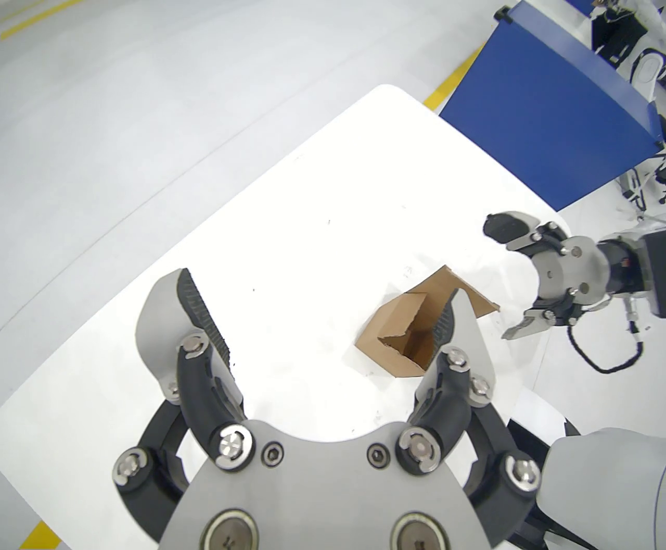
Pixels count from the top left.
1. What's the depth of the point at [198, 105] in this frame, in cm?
Roughly 131.9 centimeters from the viewpoint.
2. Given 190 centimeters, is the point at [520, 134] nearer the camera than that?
yes
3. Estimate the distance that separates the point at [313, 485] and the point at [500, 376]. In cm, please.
It's about 49.1 centimeters.
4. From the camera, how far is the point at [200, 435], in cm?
6.4 centimeters, roughly.
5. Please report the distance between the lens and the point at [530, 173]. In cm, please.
Maybe 91.2 centimeters.
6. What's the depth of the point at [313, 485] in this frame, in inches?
2.1 inches or so.
